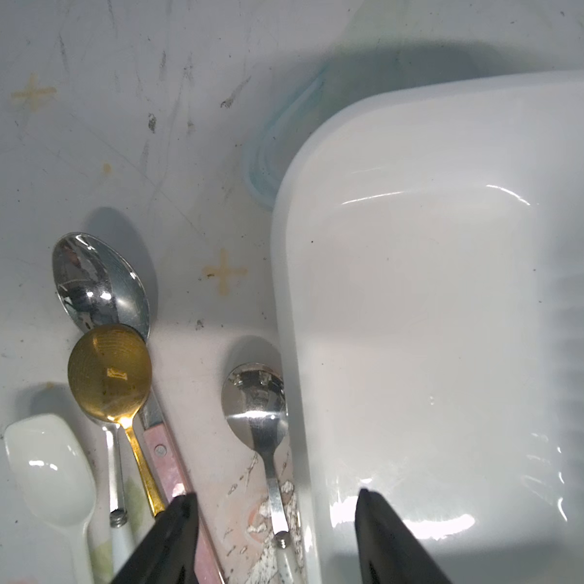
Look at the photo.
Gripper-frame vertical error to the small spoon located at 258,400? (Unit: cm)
down 2.1 centimetres

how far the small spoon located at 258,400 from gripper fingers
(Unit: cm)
6.4 centimetres

